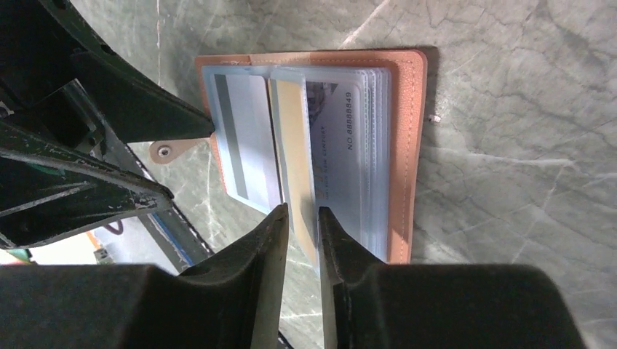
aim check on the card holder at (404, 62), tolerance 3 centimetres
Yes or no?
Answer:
No.
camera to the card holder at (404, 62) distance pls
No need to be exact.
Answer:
12 centimetres.
